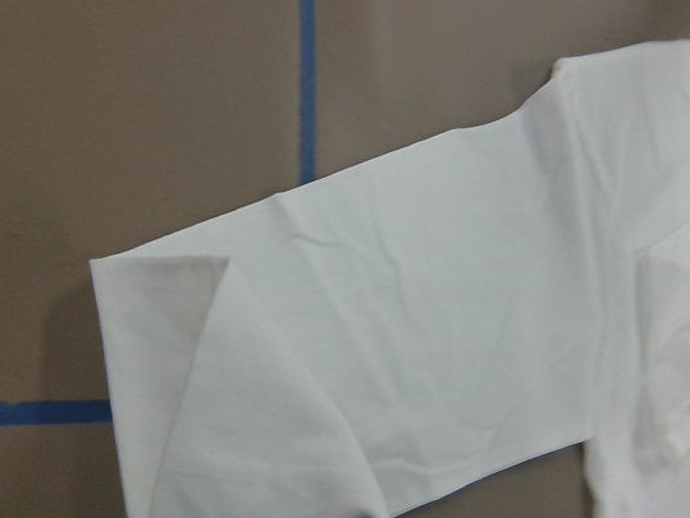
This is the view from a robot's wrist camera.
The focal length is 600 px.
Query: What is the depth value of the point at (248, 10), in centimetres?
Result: 34.6 centimetres.
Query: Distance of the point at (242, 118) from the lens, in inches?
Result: 12.9 inches.
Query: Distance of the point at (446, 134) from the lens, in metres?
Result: 0.380 metres.
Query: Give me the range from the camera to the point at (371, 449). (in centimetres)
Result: 31.4 centimetres.
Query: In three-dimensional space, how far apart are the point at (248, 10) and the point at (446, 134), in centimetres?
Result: 14.2 centimetres.
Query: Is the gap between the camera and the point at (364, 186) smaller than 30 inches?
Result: Yes.
